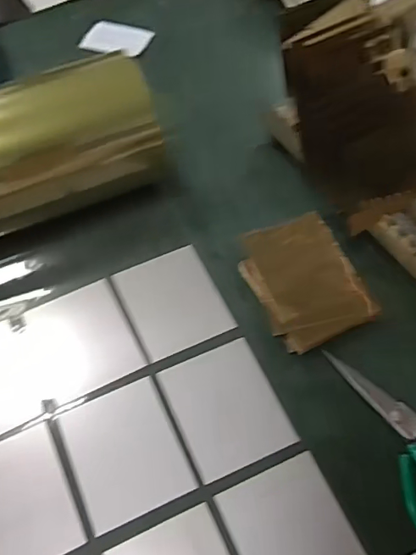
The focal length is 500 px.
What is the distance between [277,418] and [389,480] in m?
0.09

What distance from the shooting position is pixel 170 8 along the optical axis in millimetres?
701

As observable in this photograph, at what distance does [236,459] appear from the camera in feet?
1.21

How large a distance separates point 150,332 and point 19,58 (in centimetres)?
41.6

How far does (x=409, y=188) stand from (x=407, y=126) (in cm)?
6.6

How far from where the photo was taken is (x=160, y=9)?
0.70 meters

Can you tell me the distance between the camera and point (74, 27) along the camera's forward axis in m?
0.68

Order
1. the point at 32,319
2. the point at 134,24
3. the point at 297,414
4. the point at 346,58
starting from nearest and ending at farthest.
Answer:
the point at 297,414 < the point at 32,319 < the point at 346,58 < the point at 134,24

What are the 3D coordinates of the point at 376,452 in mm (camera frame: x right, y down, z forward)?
(128, 134, 364)

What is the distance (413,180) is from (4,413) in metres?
0.46

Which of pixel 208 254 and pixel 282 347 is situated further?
pixel 208 254

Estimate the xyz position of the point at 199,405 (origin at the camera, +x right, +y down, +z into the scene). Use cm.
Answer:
(-0.7, 10.5, 39.2)

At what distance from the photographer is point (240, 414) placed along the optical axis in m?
0.39

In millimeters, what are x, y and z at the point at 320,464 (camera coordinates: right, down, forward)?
(86, 144, 364)

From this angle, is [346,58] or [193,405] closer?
[193,405]

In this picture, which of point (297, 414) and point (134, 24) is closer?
point (297, 414)

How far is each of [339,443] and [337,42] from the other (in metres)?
0.38

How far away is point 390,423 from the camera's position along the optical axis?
1.228 ft

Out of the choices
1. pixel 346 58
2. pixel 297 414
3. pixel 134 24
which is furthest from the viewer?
pixel 134 24

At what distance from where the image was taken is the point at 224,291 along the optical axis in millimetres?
450

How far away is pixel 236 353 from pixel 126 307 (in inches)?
4.43

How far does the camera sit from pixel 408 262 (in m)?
0.43

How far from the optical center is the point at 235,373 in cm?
40.8
